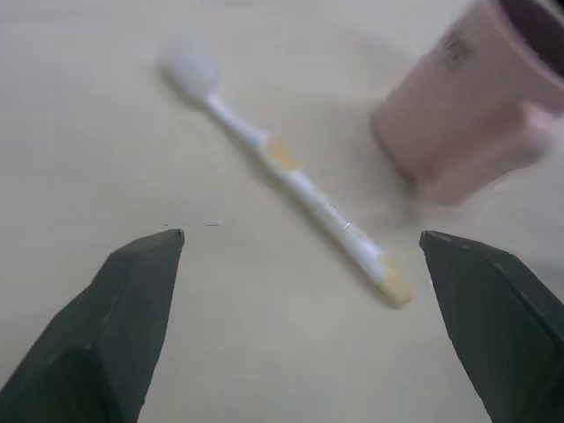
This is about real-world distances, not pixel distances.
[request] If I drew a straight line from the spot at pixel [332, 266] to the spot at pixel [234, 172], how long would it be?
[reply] about 72 millimetres
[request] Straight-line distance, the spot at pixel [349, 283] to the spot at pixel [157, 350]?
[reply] about 121 millimetres
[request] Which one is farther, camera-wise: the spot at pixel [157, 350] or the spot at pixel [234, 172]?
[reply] the spot at pixel [234, 172]
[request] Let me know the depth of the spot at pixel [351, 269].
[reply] about 187 millimetres
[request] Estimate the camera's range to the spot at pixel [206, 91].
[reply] about 198 millimetres
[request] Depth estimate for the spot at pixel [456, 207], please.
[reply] about 231 millimetres
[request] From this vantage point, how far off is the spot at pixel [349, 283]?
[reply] about 182 millimetres
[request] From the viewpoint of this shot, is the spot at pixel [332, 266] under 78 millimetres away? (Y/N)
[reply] N
